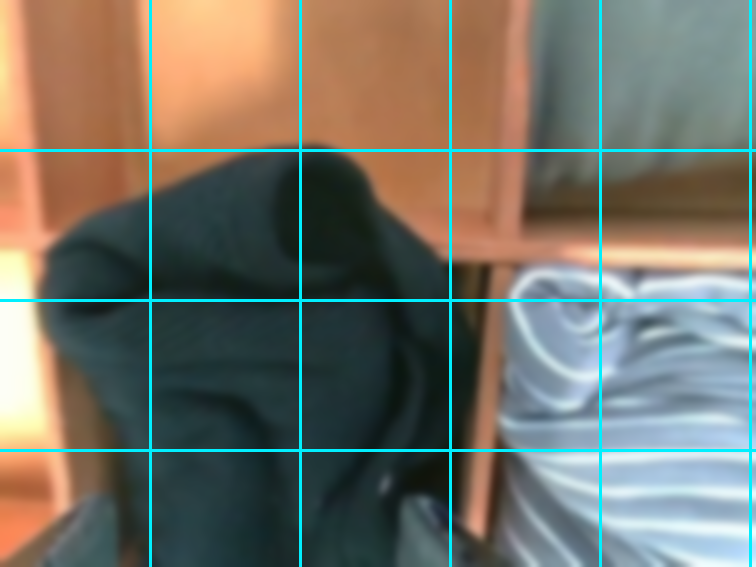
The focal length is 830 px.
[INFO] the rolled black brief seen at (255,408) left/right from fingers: 1 millimetre right.
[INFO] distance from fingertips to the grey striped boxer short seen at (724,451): 82 millimetres.
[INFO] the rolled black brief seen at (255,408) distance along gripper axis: 13 millimetres.
